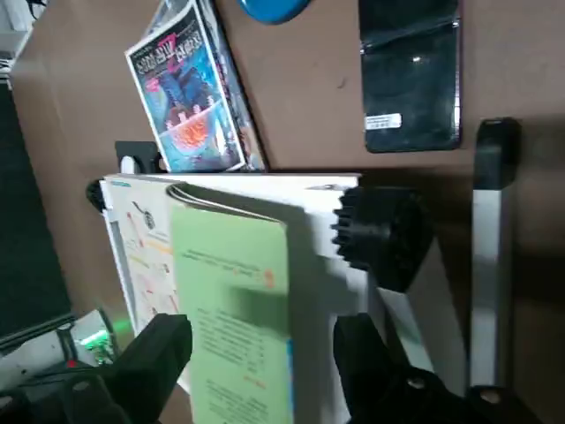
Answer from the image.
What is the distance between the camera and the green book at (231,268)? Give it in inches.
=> Around 7.4 in
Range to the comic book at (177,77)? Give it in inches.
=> Around 17.4 in
